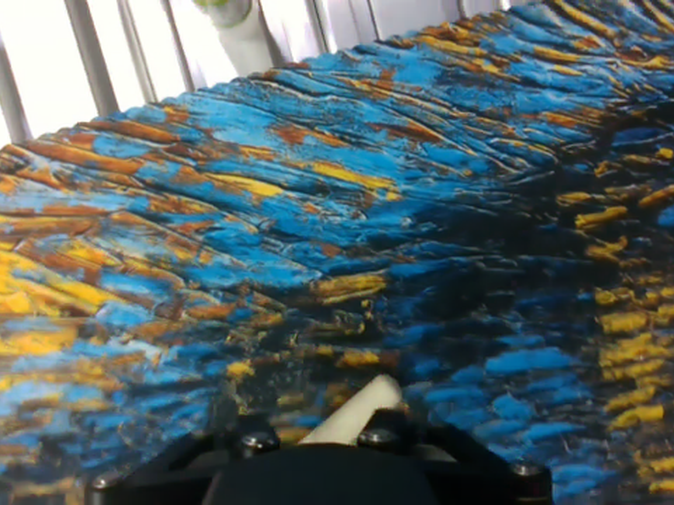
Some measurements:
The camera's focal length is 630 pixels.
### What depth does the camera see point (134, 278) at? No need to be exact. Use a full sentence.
From the look of it, point (134, 278) is 28 cm from the camera.

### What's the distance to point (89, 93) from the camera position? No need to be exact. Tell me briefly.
Point (89, 93) lies at roughly 28 cm from the camera.

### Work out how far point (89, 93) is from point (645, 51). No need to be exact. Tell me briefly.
The straight-line distance between point (89, 93) and point (645, 51) is 25 cm.

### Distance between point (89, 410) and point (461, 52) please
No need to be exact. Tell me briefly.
As the crow flies, point (89, 410) to point (461, 52) is 23 cm.

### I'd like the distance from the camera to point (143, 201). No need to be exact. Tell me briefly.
The camera sees point (143, 201) at a depth of 28 cm.

